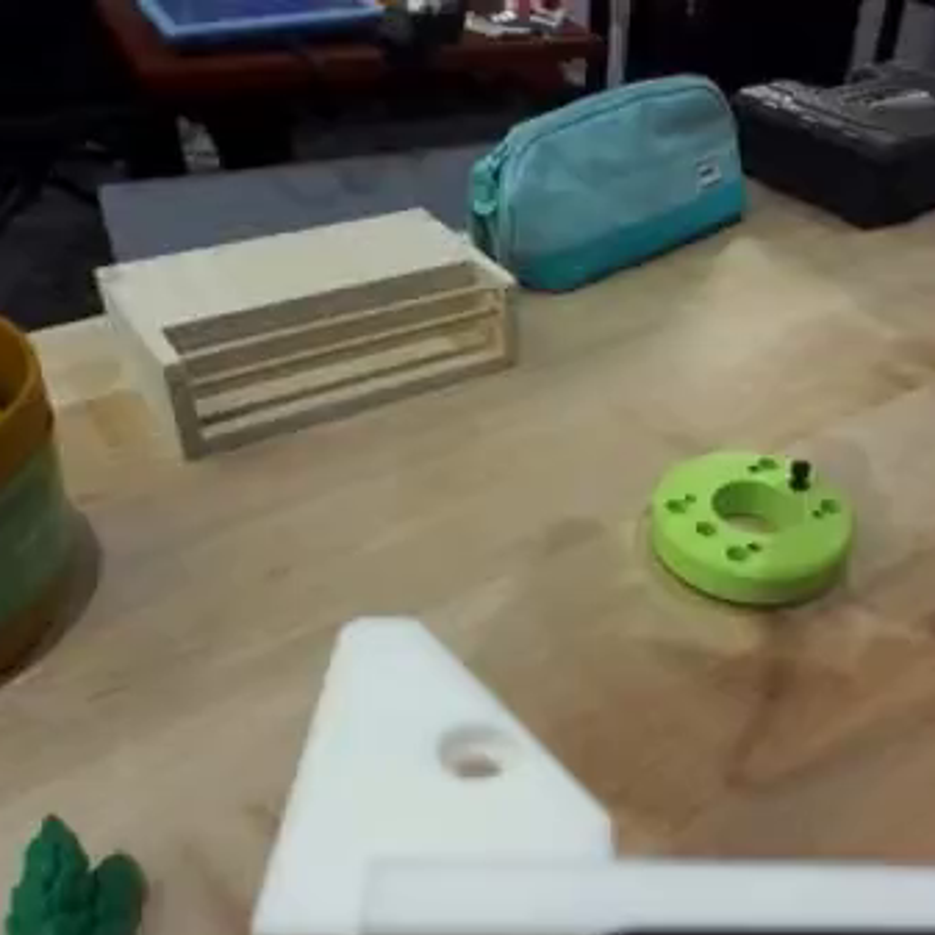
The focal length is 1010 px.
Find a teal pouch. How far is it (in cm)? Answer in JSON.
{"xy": [608, 178], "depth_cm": 64.1}
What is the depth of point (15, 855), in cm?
31.1
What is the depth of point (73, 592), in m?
0.403
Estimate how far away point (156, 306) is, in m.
0.485
